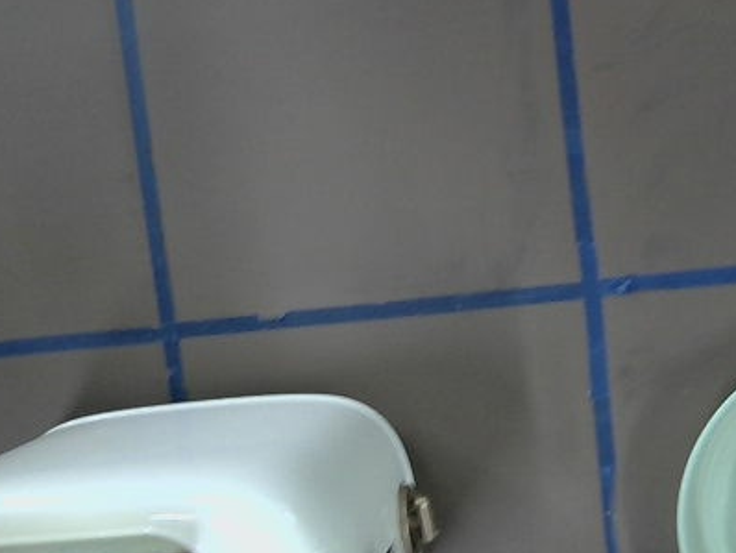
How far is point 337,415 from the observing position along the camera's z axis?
452 millimetres

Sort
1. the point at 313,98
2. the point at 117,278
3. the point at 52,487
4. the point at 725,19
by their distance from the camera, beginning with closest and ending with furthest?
the point at 52,487
the point at 725,19
the point at 313,98
the point at 117,278

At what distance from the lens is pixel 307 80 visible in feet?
1.597

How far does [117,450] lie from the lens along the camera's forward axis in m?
0.425

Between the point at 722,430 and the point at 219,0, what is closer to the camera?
the point at 722,430

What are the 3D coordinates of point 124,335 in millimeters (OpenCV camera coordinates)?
(-142, 35, 521)

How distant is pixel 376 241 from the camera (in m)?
0.486

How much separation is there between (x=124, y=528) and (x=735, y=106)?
0.358 m

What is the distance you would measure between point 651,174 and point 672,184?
1.2 centimetres

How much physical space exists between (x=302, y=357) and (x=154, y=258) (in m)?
0.104

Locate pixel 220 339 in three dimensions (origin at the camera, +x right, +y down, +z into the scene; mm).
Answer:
(-85, 37, 510)

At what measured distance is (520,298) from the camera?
0.472 meters

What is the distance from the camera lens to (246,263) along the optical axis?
19.81 inches

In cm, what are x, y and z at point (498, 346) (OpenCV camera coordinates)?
(7.3, 3.9, 47.7)

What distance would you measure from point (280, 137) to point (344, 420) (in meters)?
0.163

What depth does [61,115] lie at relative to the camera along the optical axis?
0.518 meters

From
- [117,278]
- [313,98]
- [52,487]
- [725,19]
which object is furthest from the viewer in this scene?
[117,278]

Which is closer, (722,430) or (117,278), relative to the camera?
(722,430)

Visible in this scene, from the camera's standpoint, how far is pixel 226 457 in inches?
14.92

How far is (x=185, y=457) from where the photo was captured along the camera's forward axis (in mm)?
388

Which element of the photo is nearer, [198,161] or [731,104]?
[731,104]

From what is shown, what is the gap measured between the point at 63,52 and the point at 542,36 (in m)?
0.272

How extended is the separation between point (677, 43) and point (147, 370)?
351 mm
